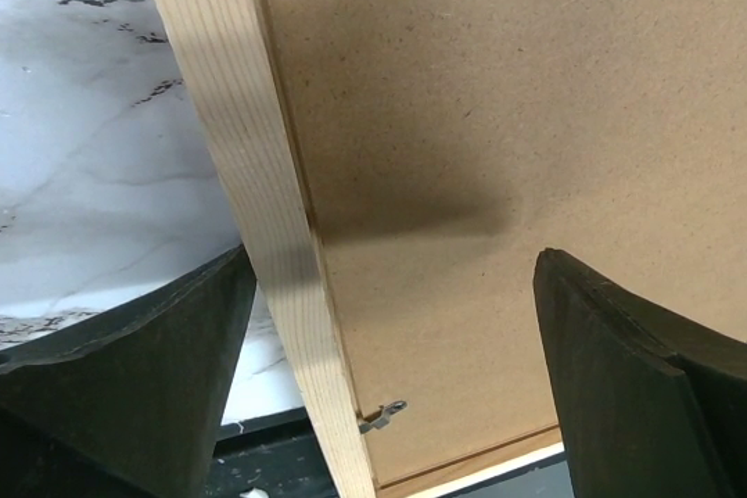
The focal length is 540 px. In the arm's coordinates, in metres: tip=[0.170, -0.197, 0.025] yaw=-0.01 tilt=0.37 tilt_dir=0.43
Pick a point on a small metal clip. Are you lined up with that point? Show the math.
Small metal clip: pixel (379, 419)
Going straight down, the gripper lands at: (390, 245)
Error right in the image: about -0.009 m
Error up in the image: about -0.094 m
Image right, in the arm's axes = (cos(yaw), sin(yaw)) = (cos(-0.01), sin(-0.01)) = (1.000, -0.010)
Image up, in the arm's axes = (-sin(yaw), cos(yaw)) = (0.010, 1.000)
Move = error right * image right + error up * image up = -0.009 * (1.000, -0.010) + (-0.094) * (0.010, 1.000) = (-0.010, -0.094) m
Goal = tip + move = (0.170, -0.197) + (-0.010, -0.094) = (0.160, -0.291) m
Distance to move = sqrt((-0.010)^2 + (-0.094)^2) = 0.095 m
Lined up (within 0.02 m)? 0.095 >= 0.02, so no
